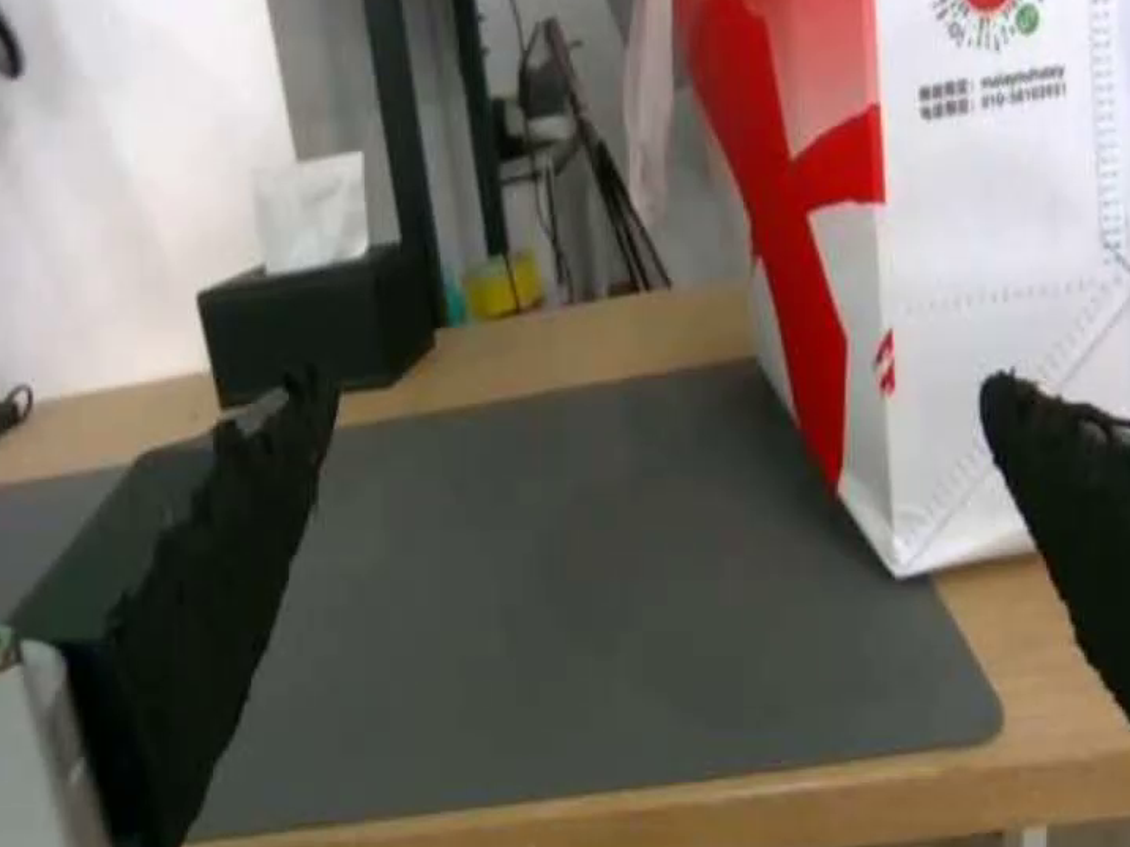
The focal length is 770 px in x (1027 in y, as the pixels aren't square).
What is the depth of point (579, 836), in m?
0.296
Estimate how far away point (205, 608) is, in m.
0.086
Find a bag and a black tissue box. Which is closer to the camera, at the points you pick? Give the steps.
Bag: at (1020, 70), depth: about 31.4 cm
Black tissue box: at (352, 317), depth: about 75.5 cm
Depths: 31.4 < 75.5
Answer: bag
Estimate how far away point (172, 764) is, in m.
0.080
